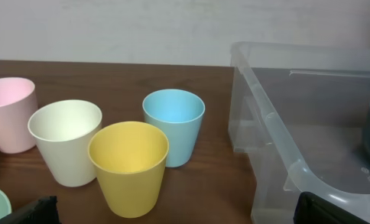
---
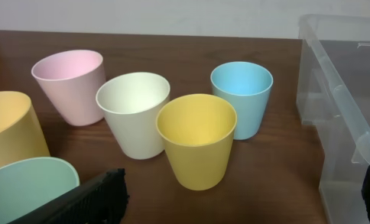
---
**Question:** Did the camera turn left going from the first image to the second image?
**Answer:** yes

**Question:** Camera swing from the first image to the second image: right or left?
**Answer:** left

